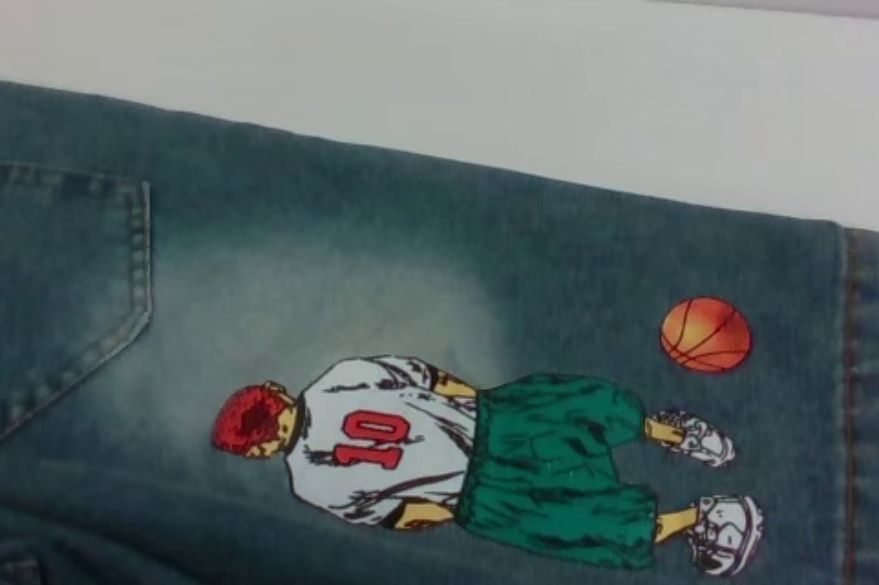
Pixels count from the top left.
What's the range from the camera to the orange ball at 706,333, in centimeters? 34.9 cm or so.
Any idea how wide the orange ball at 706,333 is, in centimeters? roughly 2.7 cm
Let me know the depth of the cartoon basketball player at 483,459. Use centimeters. Approximately 33.4 cm.
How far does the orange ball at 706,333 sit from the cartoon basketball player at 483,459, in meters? Best guess: 0.082 m.
